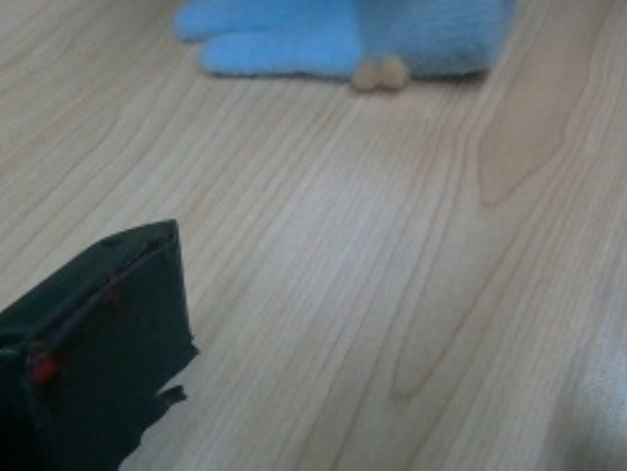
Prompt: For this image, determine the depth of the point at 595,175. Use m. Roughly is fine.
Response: 0.14

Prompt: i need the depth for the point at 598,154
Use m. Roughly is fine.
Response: 0.15

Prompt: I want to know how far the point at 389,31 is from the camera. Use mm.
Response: 176

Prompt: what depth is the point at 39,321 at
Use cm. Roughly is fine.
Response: 7

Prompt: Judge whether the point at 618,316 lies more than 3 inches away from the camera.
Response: Yes

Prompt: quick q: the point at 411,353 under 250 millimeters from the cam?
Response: Yes

